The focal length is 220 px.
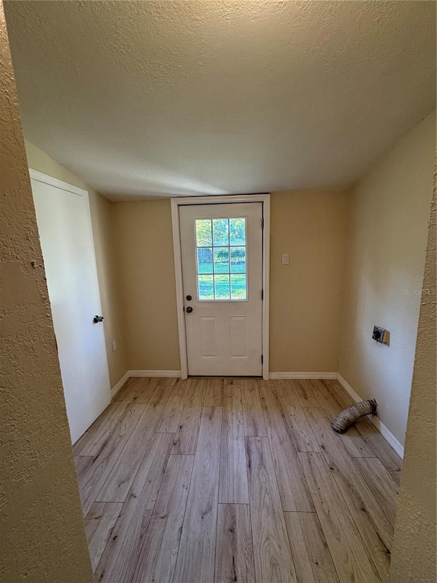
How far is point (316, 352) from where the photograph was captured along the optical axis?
242 centimetres

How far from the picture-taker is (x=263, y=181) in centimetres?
195

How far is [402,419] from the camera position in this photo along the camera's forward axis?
4.84 feet

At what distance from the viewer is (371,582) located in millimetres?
918

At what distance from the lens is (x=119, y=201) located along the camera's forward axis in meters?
2.32

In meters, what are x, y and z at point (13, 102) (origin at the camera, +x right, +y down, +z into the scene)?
(-0.47, -0.43, 0.49)

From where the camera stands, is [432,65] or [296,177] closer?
[432,65]

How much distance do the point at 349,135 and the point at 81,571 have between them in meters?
2.37

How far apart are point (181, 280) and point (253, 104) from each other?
1628mm

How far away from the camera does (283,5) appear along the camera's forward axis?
0.75 m

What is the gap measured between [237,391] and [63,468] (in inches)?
72.3

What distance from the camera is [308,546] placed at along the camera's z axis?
3.40 ft

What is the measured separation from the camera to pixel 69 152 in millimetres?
1502

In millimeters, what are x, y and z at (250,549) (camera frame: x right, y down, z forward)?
(151, 1229, 1024)

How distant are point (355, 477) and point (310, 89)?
2.20 m

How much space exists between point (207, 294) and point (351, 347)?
1551 mm

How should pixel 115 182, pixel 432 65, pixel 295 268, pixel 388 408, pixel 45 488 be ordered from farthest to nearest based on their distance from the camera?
pixel 295 268, pixel 115 182, pixel 388 408, pixel 432 65, pixel 45 488

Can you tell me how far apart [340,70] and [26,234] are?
1.37 m

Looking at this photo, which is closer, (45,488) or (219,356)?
(45,488)

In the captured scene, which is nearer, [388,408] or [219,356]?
[388,408]

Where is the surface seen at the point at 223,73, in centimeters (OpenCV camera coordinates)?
(2, -97, 96)

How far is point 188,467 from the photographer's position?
144 centimetres

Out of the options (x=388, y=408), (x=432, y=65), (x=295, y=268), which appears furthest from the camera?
(x=295, y=268)
